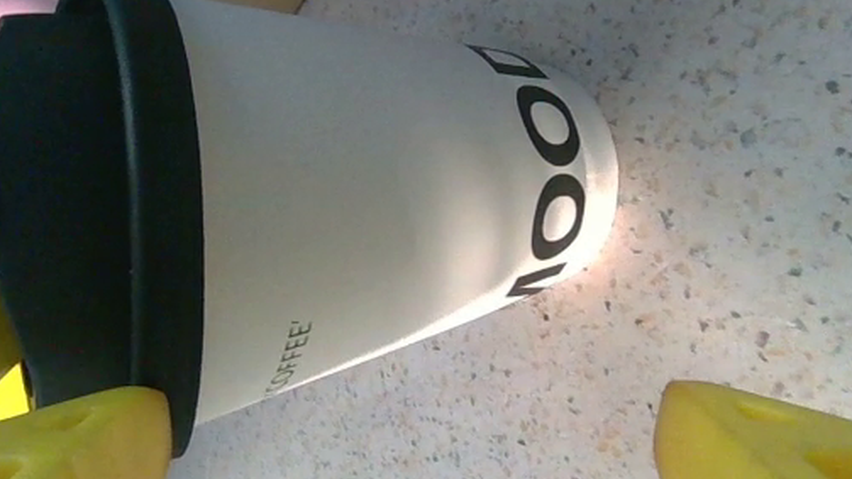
Would the horizontal pixel coordinate of the centre be smaller than that of the lid at (90, 202)? Answer: no
Viewing the camera frame correctly, on which side of the gripper is the lid at (90, 202), left or right? Answer: left
